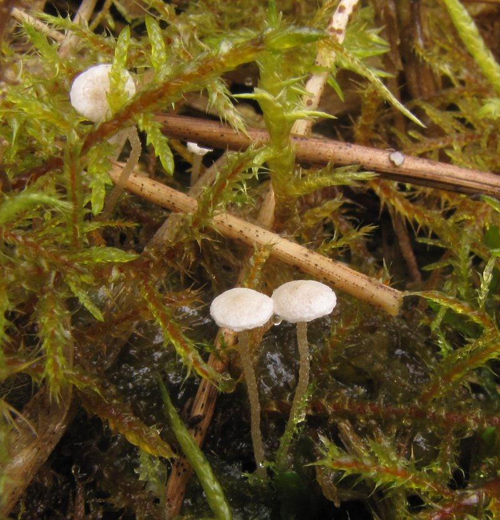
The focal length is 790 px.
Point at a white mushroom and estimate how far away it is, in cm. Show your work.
Location: (242, 321)
Edges: (238, 287), (262, 475)
Apparent size = sqrt((262 - 238)^2 + (475 - 287)^2) = 190 px
Real size: about 2.1 cm
Distance from the camera = focal length * real size / apparent size = 790 * 2.1 / 190 = 8.7 cm
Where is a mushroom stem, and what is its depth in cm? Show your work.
Location: (253, 400)
Edges: (243, 330), (263, 477)
Apparent size = sqrt((263 - 243)^2 + (477 - 330)^2) = 148 px
Real size: about 1.8 cm
Distance from the camera = focal length * real size / apparent size = 790 * 1.8 / 148 = 9.6 cm
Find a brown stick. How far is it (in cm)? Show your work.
Location: (277, 243)
Edges: (112, 170), (400, 303)
Apparent size = sqrt((400 - 112)^2 + (303 - 170)^2) = 317 px
Real size: about 4.1 cm
Distance from the camera = focal length * real size / apparent size = 790 * 4.1 / 317 = 10.2 cm
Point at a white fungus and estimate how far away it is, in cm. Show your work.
Location: (299, 314)
Edges: (284, 465), (307, 280)
Apparent size = sqrt((307 - 284)^2 + (465 - 280)^2) = 186 px
Real size: about 2.1 cm
Distance from the camera = focal length * real size / apparent size = 790 * 2.1 / 186 = 8.9 cm
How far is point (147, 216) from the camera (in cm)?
11.4
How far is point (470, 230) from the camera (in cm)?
11.4
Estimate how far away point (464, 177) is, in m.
0.107
